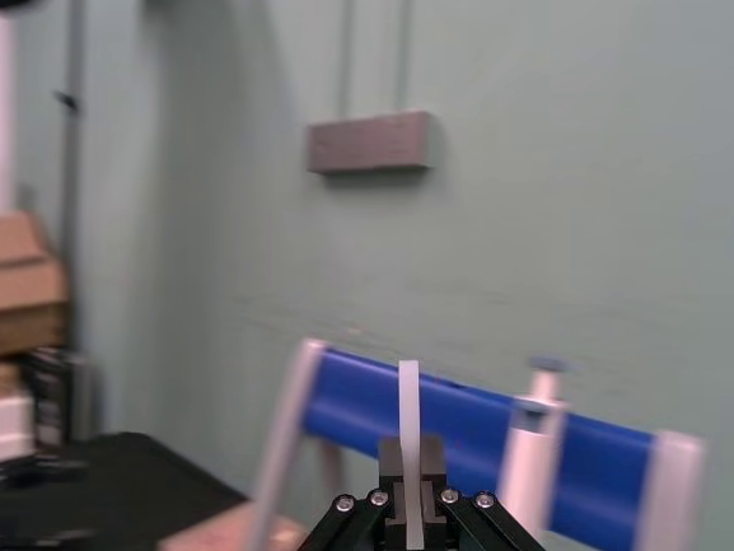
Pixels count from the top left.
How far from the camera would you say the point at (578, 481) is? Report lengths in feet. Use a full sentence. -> In this image, the depth of the point at (578, 481) is roughly 0.9 ft.
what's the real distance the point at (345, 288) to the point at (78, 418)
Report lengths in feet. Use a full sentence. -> Between the point at (345, 288) and the point at (78, 418), the distance is 3.9 ft.
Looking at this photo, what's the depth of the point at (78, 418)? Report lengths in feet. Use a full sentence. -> Along the camera's viewing axis, the point at (78, 418) is 5.3 ft out.
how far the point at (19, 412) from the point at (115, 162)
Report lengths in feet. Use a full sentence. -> Between the point at (19, 412) and the point at (115, 162), the distance is 2.7 ft.
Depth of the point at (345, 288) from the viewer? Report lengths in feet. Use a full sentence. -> The point at (345, 288) is at a depth of 3.0 ft.
